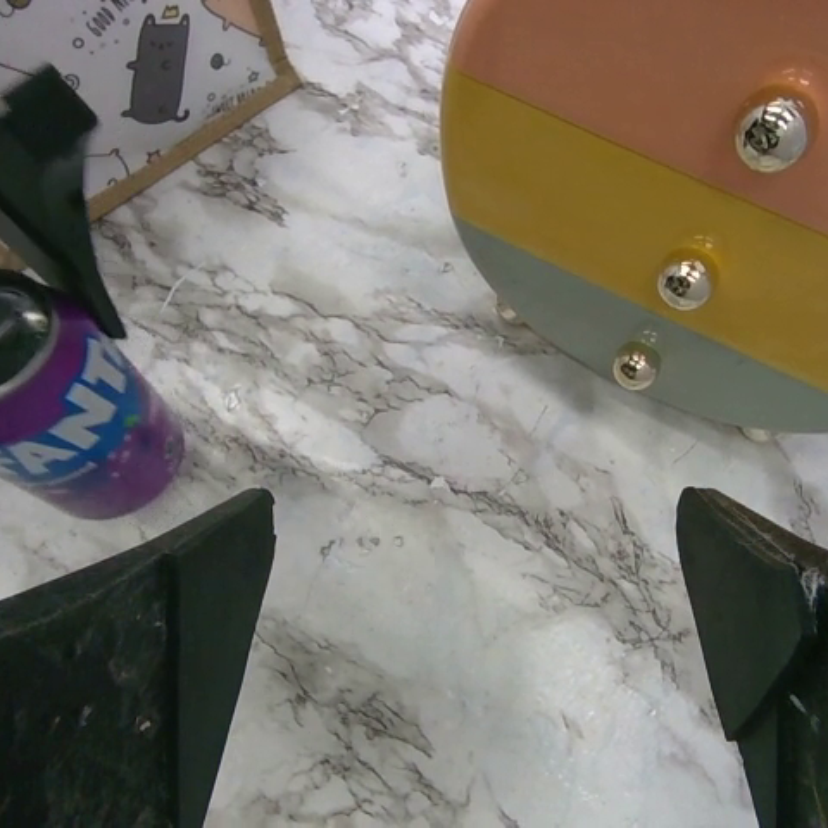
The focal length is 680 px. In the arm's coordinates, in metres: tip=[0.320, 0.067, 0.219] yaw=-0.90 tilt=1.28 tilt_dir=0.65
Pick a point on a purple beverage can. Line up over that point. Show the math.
Purple beverage can: at (57, 414)
Going straight down, the gripper lands at: (462, 614)
Offset right in the picture ≈ -0.141 m
Offset up in the picture ≈ 0.052 m
Picture right, in the arm's axes = (cos(yaw), sin(yaw)) = (cos(-0.90), sin(-0.90)) = (0.622, -0.783)
Picture up, in the arm's axes = (-sin(yaw), cos(yaw)) = (0.783, 0.622)
Move = offset right × picture right + offset up × picture up = -0.141 × (0.622, -0.783) + 0.052 × (0.783, 0.622) = (-0.047, 0.143) m
Target = tip + move = (0.320, 0.067) + (-0.047, 0.143) = (0.273, 0.210) m
Length of the move = √((-0.047)² + 0.143²) = 0.151 m
Lined up to begin with (within 0.02 m)? 0.151 ≥ 0.02, so no
